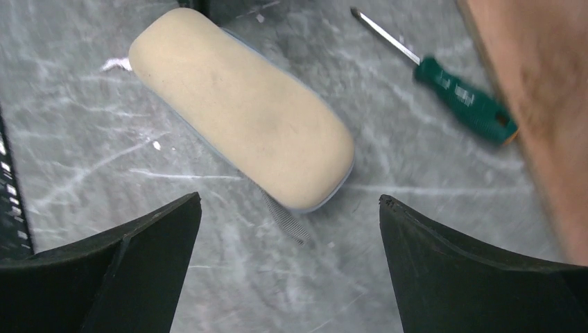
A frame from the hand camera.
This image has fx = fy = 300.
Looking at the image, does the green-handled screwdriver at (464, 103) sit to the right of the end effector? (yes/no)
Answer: Yes.
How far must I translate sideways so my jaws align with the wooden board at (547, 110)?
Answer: 19.3 cm right.
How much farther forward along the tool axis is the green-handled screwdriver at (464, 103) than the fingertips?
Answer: 9.7 cm.
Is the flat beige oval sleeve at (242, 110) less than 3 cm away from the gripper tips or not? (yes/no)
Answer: No.
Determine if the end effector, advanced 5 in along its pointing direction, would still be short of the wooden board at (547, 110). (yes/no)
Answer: No.
